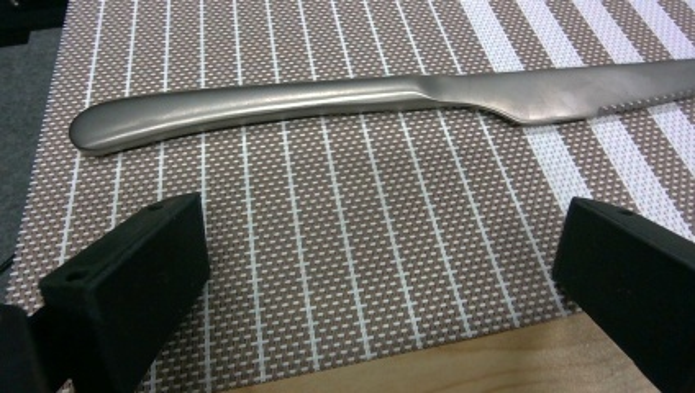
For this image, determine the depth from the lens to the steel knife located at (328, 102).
11.5cm.
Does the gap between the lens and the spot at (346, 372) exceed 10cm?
No.
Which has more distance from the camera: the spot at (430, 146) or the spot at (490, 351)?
The spot at (430, 146).
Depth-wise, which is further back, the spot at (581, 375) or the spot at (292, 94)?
The spot at (292, 94).
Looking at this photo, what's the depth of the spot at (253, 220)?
10.3cm.
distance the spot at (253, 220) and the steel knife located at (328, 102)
4.4cm.
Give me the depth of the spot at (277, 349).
8.8cm.
